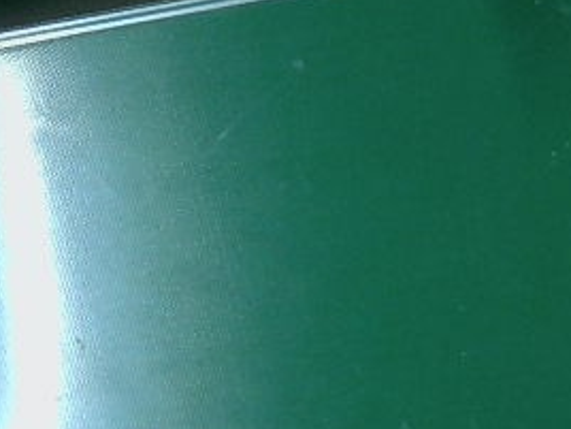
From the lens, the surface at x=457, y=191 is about 26.3 centimetres away.
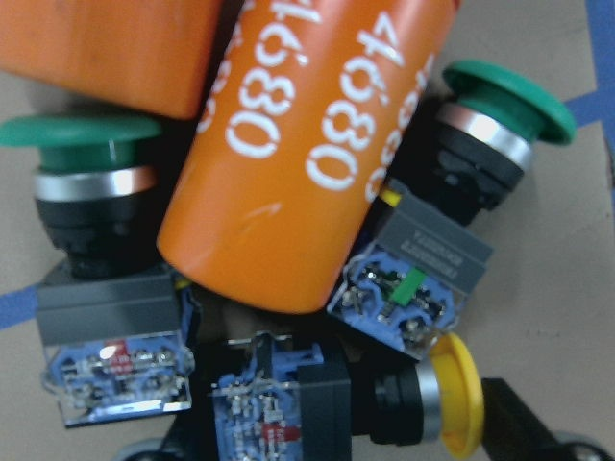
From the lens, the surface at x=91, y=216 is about 10.1 centimetres away.
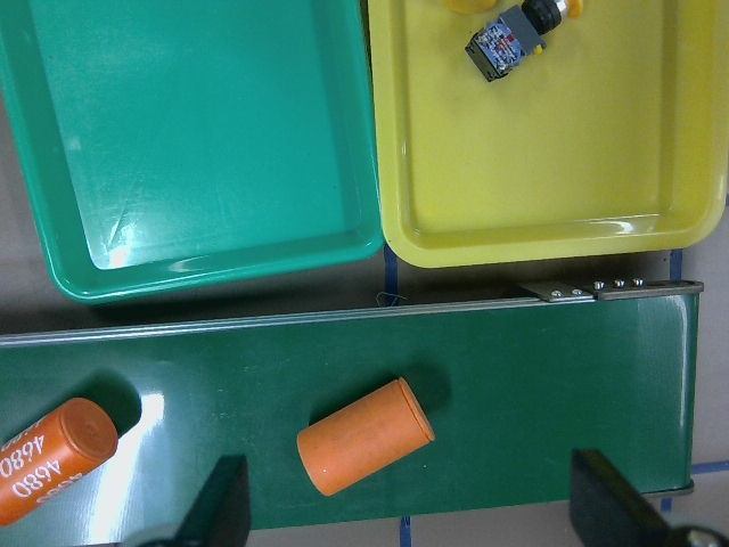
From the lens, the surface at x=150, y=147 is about 39.1 centimetres away.
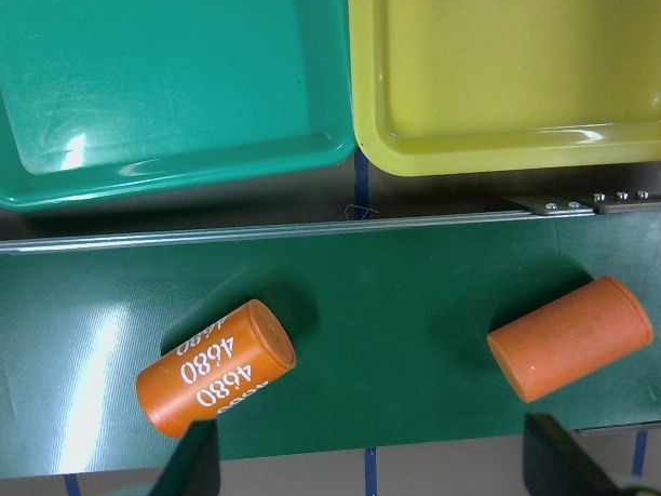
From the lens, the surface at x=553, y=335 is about 29.2 centimetres away.
